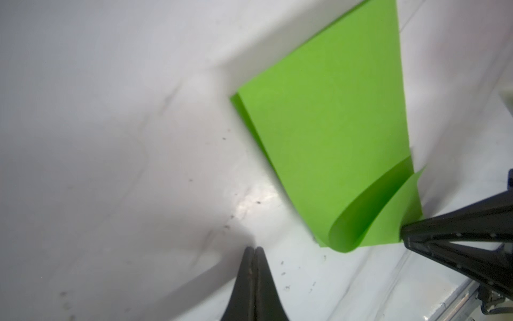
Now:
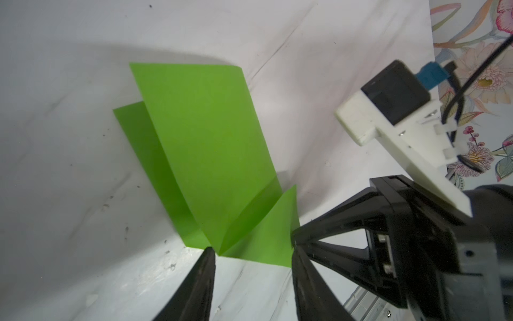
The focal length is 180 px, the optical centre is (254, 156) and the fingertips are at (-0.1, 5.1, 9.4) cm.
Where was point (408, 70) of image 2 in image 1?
out of view
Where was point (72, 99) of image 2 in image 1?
[187, 88]
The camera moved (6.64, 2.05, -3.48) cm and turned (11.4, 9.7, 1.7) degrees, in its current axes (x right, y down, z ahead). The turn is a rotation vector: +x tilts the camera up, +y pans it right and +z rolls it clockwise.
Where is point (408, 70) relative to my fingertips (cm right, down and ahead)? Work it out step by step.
In image 1: out of view, so can't triangulate
Estimated depth ≈ 10.7 cm
Right of the camera ≈ 9.2 cm
Down from the camera ≈ -4.8 cm
From the fingertips = (right, down, depth) - fingertips = (9.2, -4.8, 10.7) - (-0.1, 5.1, 9.4) = (9.3, -9.9, 1.3) cm
Between the fingers? no
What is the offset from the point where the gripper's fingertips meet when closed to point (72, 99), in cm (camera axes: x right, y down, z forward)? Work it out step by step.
In image 1: (187, 88)
Lens distortion: small
Corrected for the turn = (187, 88) rotated by (-11.4, -9.7, -1.7) degrees = (153, 125)
Parallax in x = 153 - 72 = 81 px
Pixels from centre = 153 - 254 = -101 px
Depth = (focal length * move right - pixels from centre * move ahead) / parallax = (180 * 6.64 - (-101) * (-3.48)) / 81 = (1195.2 - 351.48) / 81 = 843.72 / 81 = 10.4 cm
Right of the camera ≈ -10.6 cm
Down from the camera ≈ -3.1 cm
From the fingertips = (right, down, depth) - fingertips = (-10.6, -3.1, 10.4) - (-0.1, 5.1, 9.4) = (-10.5, -8.2, 1.0) cm
Between the fingers? no
